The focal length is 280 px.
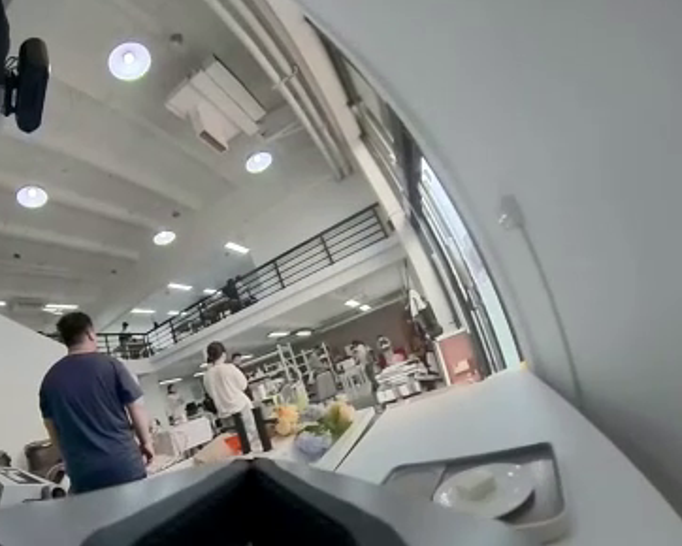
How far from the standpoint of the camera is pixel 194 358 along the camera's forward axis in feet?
18.008

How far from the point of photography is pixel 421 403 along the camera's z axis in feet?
3.846

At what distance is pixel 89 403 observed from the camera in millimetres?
935

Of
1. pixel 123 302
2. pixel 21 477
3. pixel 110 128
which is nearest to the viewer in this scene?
pixel 21 477

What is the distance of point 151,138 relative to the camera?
382.5cm

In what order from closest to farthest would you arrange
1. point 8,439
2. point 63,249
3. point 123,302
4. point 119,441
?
point 119,441 < point 8,439 < point 63,249 < point 123,302

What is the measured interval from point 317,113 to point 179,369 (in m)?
5.840

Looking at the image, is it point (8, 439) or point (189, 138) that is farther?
point (189, 138)

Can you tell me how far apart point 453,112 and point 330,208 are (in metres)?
5.227

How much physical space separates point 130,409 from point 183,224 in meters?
5.509

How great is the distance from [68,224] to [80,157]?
1590 millimetres

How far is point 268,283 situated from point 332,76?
4.075 m

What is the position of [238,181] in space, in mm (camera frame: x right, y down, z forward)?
(-2016, -1949, 5584)

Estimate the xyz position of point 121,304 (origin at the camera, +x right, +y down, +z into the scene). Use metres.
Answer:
(-5.124, 0.600, 5.375)

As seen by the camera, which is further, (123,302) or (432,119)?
(123,302)

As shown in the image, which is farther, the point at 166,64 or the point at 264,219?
the point at 264,219

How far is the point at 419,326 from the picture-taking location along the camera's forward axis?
4415mm

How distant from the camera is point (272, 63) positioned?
3579mm

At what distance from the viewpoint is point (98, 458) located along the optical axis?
841 millimetres

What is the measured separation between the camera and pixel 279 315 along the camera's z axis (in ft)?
18.900

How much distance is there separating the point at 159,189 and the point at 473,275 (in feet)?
16.952

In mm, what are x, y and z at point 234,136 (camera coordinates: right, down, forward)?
(-1693, -2426, 4553)

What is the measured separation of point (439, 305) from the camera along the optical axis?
4.590m
